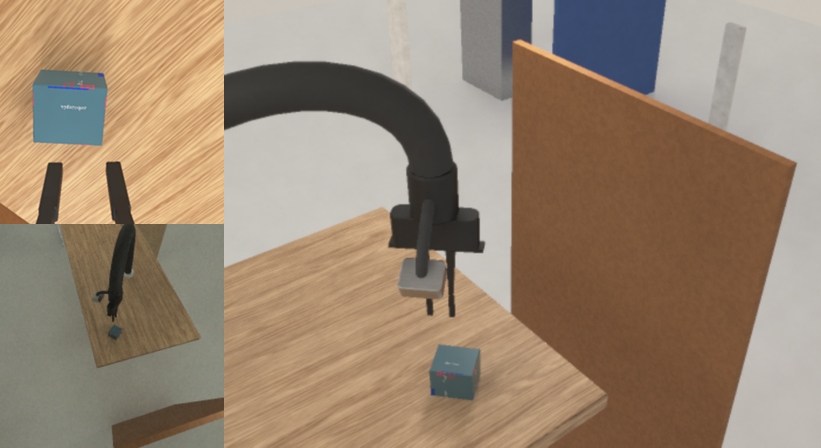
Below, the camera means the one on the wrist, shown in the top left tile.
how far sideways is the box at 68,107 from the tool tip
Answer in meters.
Looks like 0.012 meters left.

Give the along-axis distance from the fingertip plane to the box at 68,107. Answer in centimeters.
Something like 9.7 centimeters.

